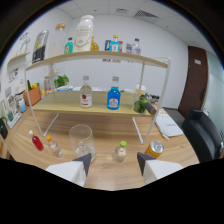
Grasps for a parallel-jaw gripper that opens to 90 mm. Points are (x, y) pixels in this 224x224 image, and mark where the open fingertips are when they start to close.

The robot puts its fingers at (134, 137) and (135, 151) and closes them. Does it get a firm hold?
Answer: No

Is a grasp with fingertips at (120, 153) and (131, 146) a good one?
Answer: No

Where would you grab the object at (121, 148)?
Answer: [[110, 148], [132, 151]]

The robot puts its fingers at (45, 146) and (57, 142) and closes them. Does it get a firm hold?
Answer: Yes

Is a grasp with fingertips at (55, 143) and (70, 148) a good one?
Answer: No

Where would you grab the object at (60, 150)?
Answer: [[46, 147], [57, 141]]

